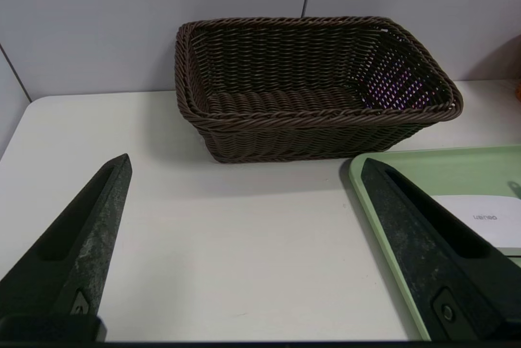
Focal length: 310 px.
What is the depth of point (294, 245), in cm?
31.7
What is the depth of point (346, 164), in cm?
39.1
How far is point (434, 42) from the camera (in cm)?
46.2
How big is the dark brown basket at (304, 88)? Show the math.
Physical span ≈ 29.4 cm
Edge pixels: (176, 92), (452, 83)
Span in the image = √((452 − 176)² + (92 − 83)²) = 276 px
